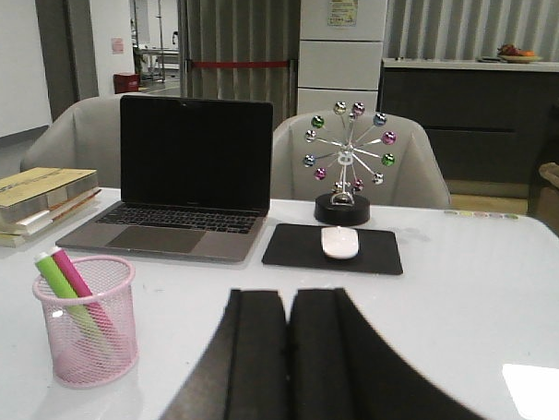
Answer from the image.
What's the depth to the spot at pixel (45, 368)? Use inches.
18.3 in.
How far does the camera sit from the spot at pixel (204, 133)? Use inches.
33.7 in.
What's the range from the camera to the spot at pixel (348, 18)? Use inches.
122.1 in.
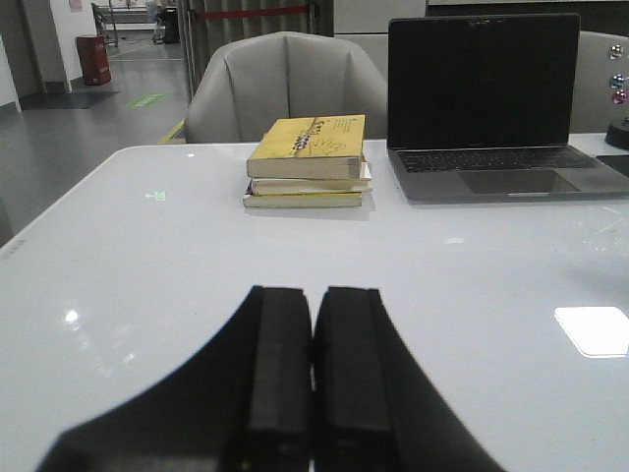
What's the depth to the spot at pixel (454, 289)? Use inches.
17.6 in.
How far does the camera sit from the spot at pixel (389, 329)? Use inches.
3.9 in.
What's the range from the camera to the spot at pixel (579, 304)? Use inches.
16.6 in.
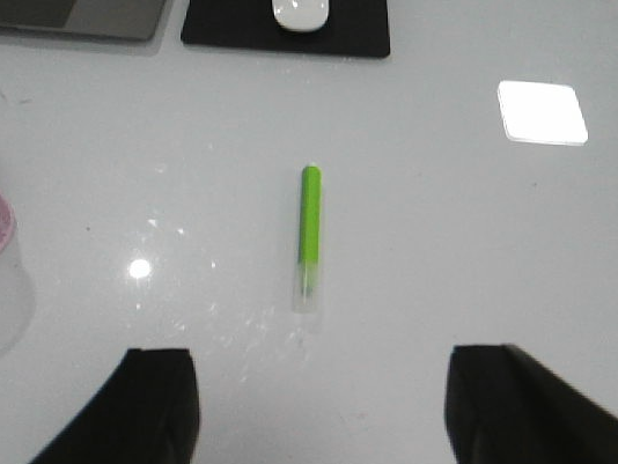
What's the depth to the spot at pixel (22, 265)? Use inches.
16.1 in.
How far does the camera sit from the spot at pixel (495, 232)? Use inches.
17.9 in.
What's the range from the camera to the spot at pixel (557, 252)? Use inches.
17.5 in.
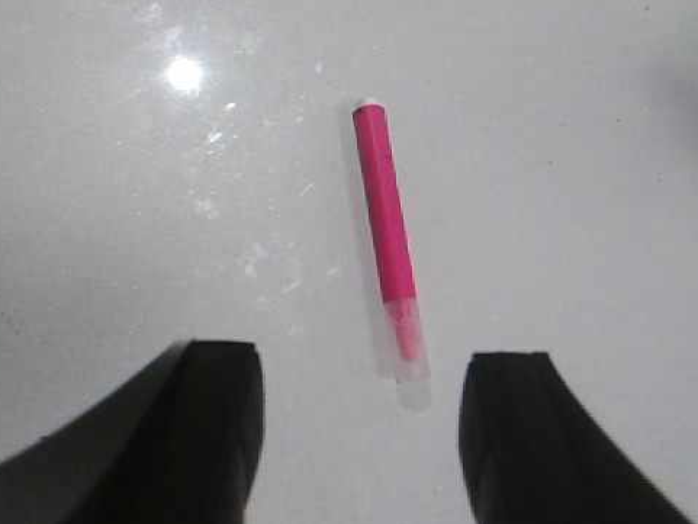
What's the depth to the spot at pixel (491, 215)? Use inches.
13.3 in.
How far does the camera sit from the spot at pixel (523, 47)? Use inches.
14.1 in.
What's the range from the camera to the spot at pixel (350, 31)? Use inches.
13.9 in.
